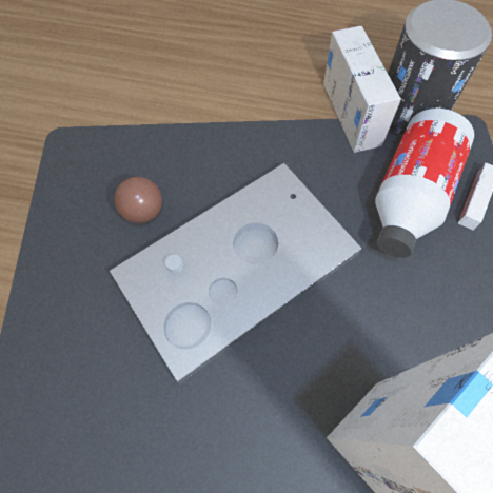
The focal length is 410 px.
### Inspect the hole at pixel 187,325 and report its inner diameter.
3.9 cm

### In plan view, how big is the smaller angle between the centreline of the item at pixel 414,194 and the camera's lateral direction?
62°

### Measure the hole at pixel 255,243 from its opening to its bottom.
1.3 cm

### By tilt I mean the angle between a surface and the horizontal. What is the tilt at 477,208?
0°

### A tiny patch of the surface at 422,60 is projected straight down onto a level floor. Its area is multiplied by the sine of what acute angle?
0°

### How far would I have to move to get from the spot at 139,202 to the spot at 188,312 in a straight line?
10.6 cm

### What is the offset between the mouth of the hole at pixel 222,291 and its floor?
0.6 cm

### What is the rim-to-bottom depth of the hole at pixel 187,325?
0.9 cm

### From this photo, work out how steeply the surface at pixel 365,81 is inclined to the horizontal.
1°

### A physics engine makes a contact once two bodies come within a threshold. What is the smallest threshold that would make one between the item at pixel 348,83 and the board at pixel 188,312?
7.3 cm

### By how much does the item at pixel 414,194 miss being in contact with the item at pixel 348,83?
1.6 cm

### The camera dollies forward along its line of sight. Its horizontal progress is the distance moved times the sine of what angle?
24°

